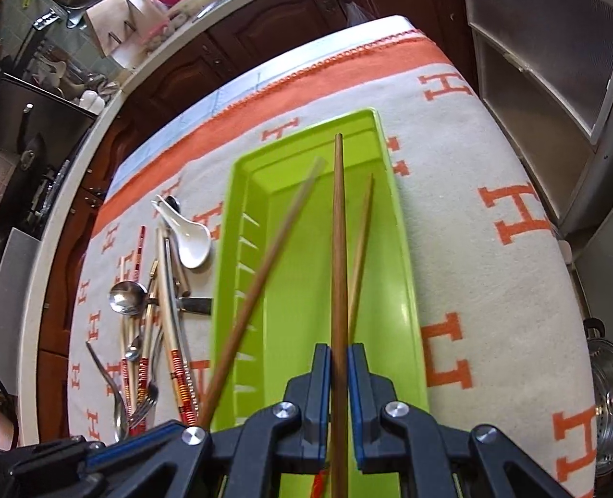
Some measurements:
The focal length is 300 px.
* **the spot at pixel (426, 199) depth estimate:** 7.3 inches
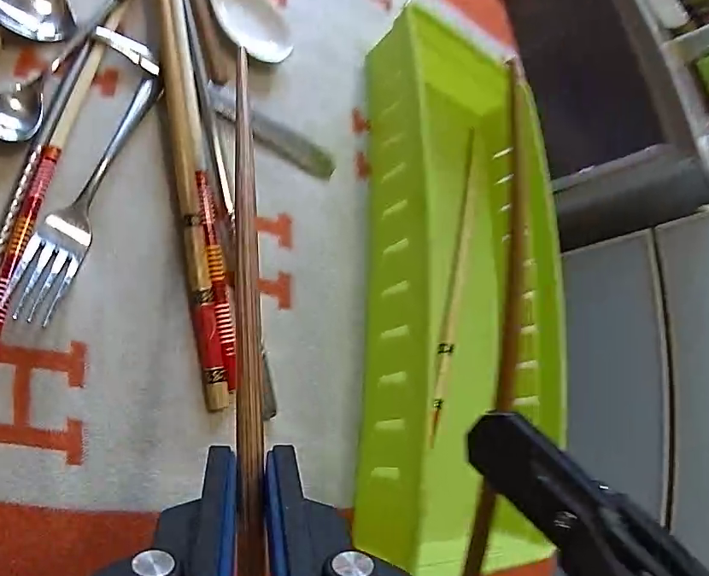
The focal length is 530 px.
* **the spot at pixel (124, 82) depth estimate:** 7.7 inches
